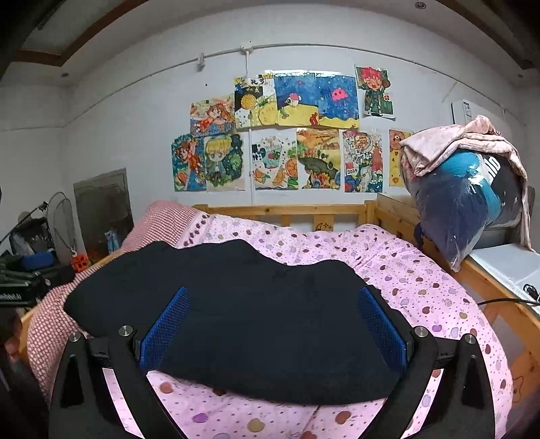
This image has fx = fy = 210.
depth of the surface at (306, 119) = 1076 millimeters
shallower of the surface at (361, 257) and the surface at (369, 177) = the surface at (361, 257)
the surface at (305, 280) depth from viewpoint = 334 millimeters
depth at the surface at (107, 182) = 1339 millimeters
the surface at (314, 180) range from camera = 1179 millimeters
